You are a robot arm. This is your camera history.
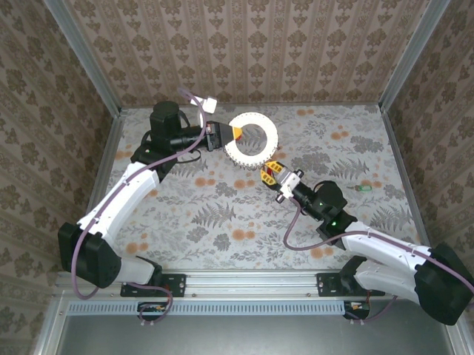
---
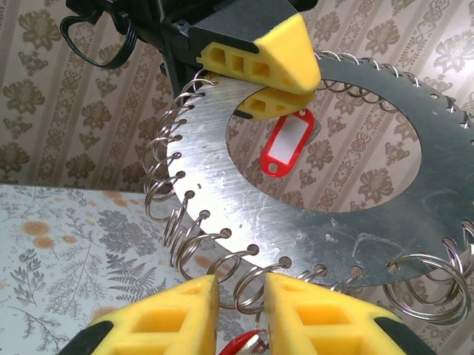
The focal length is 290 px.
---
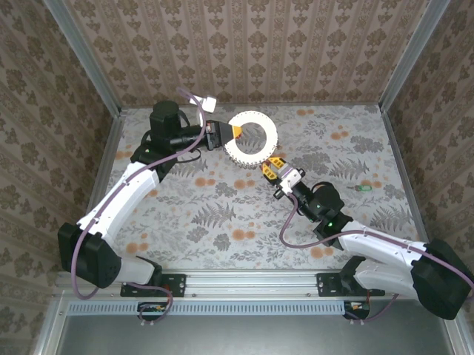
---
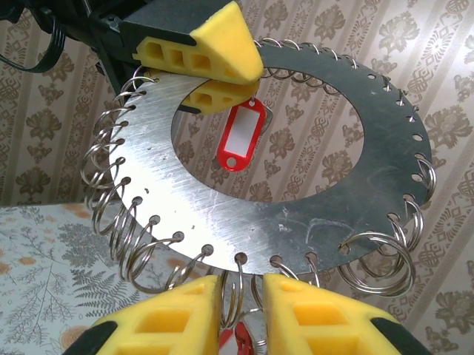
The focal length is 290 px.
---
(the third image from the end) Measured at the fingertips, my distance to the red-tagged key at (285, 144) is 104mm.
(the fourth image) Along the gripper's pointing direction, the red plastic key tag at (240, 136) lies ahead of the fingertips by 100mm.
